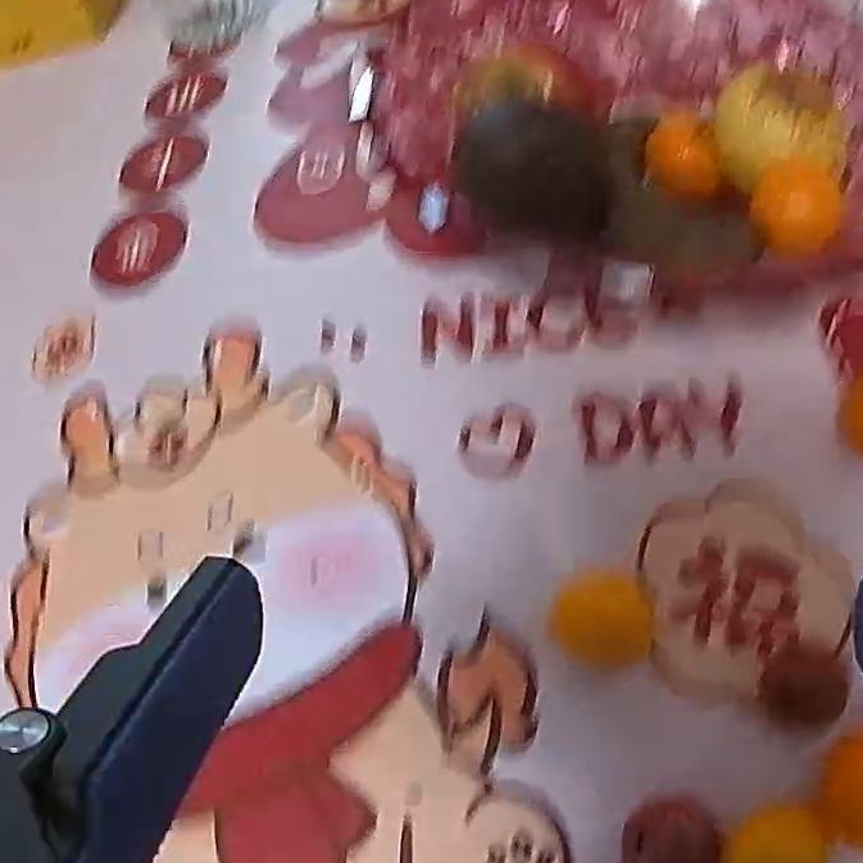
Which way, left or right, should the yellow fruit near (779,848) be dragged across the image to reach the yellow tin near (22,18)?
Left
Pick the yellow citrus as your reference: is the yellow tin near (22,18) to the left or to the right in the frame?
Left
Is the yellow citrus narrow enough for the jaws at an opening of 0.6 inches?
No
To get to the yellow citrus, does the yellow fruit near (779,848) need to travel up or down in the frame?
Up
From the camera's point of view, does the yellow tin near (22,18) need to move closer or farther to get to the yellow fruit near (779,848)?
Closer
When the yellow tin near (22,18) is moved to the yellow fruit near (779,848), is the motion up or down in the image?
Down
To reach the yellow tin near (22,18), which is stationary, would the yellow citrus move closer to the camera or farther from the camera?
Farther
